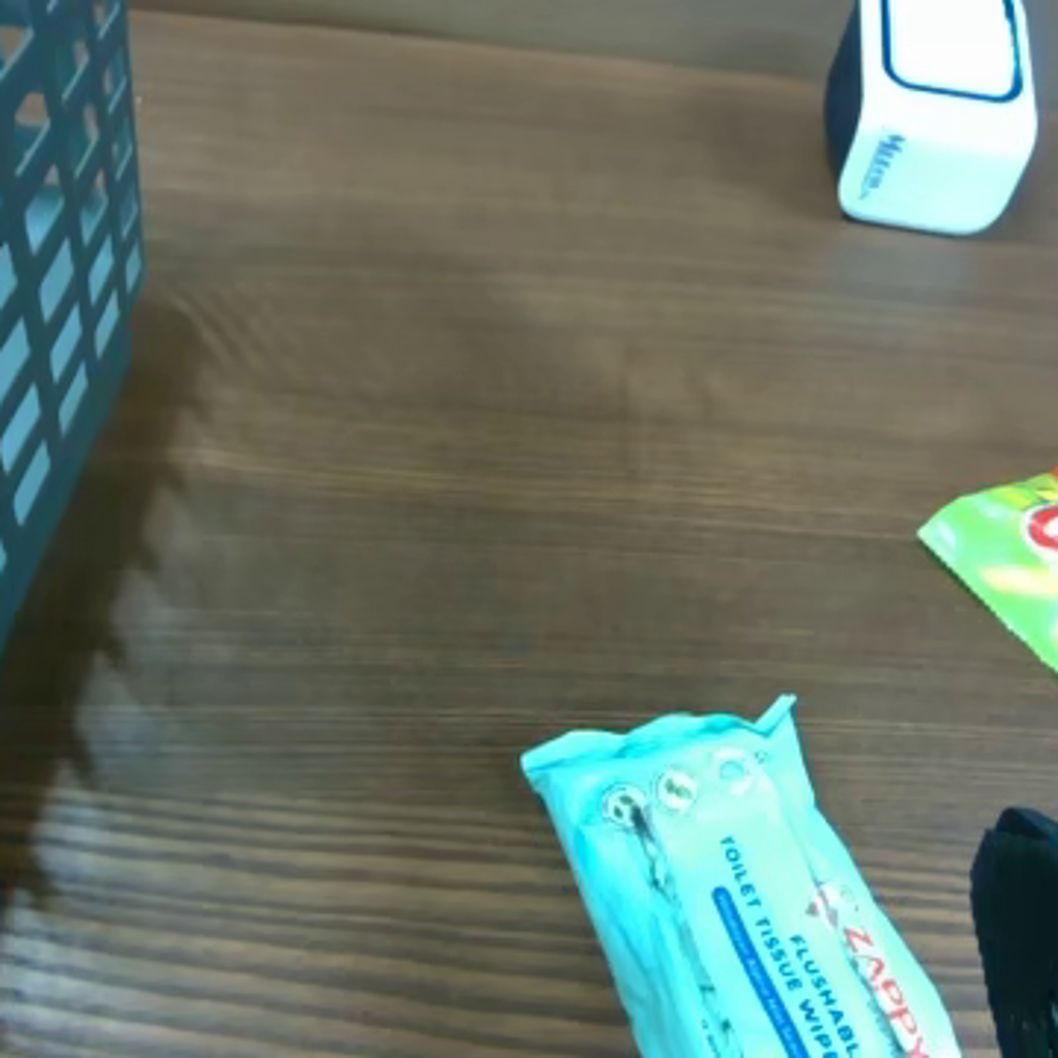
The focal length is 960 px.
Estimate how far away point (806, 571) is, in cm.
35.1
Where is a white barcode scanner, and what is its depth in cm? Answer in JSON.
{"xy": [933, 121], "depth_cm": 46.6}
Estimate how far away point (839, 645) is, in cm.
33.2
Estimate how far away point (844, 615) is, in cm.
33.9
